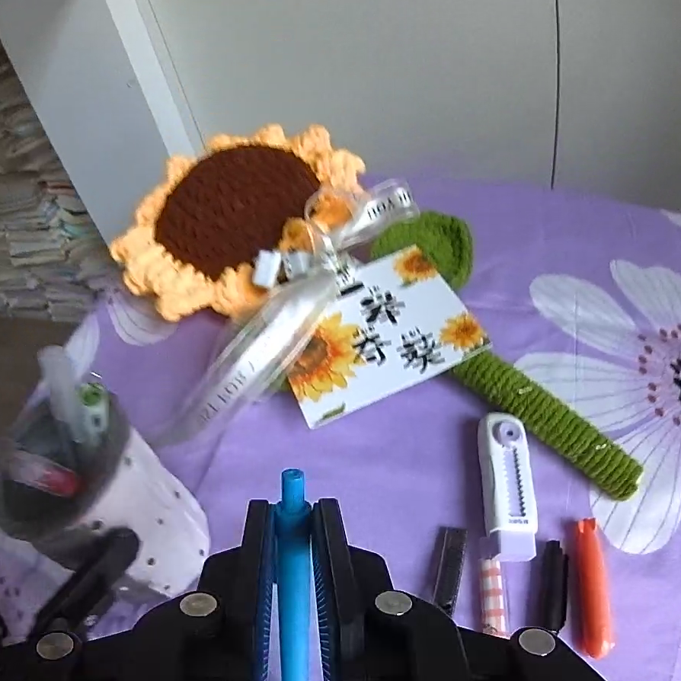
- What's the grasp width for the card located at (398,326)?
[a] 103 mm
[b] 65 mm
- a
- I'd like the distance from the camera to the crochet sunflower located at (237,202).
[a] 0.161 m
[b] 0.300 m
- b
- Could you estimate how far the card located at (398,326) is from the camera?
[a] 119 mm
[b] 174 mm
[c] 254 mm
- c
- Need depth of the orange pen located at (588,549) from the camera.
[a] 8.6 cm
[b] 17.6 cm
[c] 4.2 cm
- b
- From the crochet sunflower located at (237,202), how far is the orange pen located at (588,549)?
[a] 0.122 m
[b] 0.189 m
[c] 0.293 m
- c
